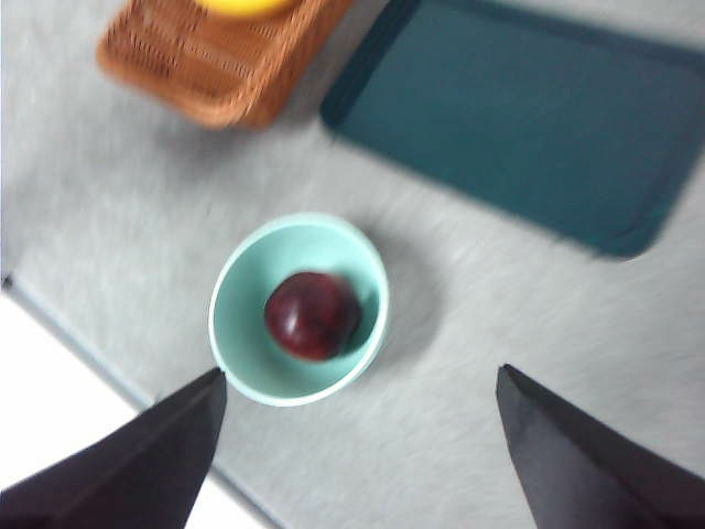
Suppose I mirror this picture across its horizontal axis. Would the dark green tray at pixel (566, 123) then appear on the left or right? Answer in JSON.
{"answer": "right"}
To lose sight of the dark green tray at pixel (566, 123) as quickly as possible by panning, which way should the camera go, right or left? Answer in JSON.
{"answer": "left"}
